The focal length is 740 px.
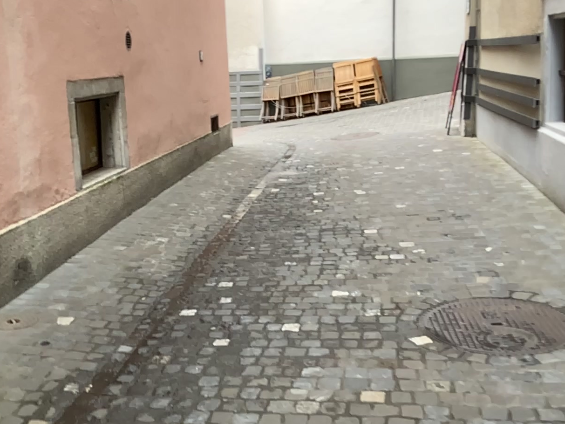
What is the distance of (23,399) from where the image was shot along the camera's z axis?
3.09 meters

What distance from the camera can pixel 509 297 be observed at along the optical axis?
399cm

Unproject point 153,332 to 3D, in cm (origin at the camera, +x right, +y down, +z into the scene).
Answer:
(-66, 62, 378)

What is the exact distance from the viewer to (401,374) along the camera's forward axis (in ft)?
10.5

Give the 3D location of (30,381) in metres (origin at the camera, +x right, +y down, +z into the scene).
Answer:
(-1.11, 0.75, 3.24)

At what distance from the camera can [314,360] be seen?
3.37 meters

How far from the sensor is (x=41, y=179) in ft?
15.5

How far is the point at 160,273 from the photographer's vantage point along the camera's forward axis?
4.70 metres

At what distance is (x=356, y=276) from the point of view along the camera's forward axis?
4.45m

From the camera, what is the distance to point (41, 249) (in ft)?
15.4

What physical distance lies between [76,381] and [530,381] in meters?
1.91

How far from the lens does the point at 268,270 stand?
467 cm

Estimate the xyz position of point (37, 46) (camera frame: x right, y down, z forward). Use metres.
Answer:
(-1.59, -1.08, 4.69)
